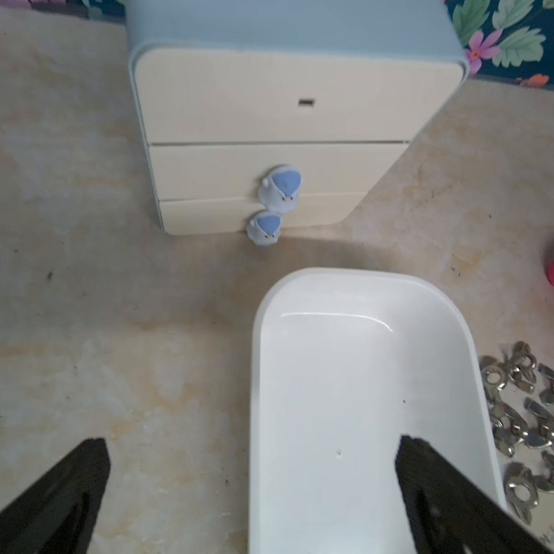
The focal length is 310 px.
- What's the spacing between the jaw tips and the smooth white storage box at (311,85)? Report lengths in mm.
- 154 millimeters
